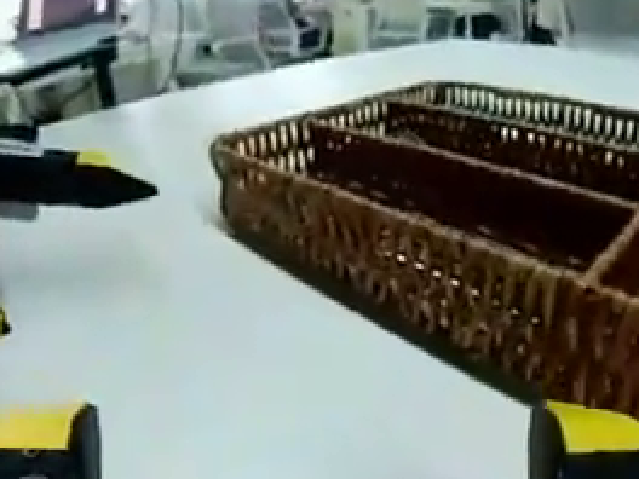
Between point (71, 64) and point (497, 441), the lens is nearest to point (497, 441).
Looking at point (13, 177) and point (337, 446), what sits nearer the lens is point (337, 446).
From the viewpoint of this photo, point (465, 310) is 191 mm away.
